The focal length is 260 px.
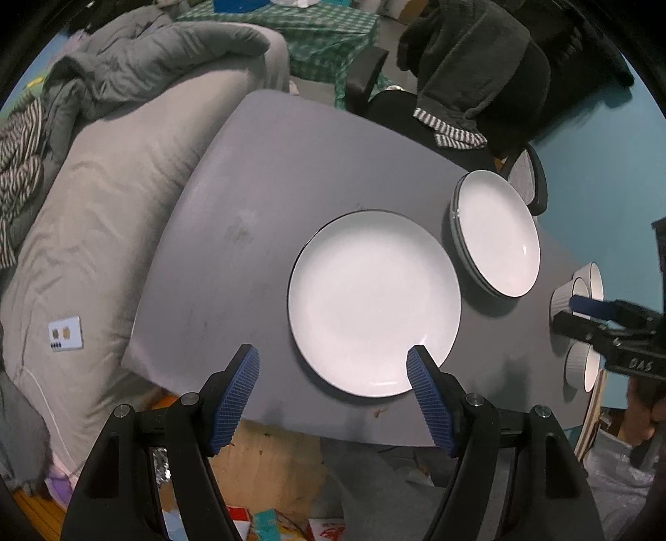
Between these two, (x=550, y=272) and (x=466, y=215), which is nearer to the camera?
(x=466, y=215)

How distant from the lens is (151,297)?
0.202 m

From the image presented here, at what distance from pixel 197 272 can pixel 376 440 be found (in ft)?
0.822

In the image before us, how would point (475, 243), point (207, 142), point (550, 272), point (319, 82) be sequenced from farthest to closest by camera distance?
point (319, 82), point (207, 142), point (550, 272), point (475, 243)

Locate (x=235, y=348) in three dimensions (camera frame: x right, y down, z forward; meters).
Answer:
(-0.088, 0.062, 0.218)

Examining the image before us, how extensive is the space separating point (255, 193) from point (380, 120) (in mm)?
510

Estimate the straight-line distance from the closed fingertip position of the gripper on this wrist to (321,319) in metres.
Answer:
0.100

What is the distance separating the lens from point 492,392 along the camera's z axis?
27.3 centimetres

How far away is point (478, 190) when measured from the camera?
28.7cm

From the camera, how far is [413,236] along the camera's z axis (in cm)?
24.9

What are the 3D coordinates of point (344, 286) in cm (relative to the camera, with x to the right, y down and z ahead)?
(1.3, 0.5, 24.3)

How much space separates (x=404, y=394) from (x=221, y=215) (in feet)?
0.871

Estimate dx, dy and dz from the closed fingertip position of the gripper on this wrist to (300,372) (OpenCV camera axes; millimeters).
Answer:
(-28, 52, 99)

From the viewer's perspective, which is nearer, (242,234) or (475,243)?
(242,234)

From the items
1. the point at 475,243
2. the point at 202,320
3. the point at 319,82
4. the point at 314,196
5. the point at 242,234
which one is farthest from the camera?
the point at 319,82

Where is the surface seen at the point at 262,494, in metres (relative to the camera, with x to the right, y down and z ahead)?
(-0.290, 0.904, 0.766)

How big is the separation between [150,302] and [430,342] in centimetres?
28.3

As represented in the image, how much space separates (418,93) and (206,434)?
2.894 feet

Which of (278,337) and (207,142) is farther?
(207,142)

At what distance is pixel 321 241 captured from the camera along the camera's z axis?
22.3cm

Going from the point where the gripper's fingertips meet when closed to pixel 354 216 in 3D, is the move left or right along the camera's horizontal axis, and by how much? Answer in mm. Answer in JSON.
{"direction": "right", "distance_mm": 22}

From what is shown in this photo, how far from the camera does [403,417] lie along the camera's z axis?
0.797ft

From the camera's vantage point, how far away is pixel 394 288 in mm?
256

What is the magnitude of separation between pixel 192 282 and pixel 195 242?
0.130 ft

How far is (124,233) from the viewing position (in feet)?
1.379

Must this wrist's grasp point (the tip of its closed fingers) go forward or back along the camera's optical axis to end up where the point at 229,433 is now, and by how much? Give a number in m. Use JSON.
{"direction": "back", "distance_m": 0.059}

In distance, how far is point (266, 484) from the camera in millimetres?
782
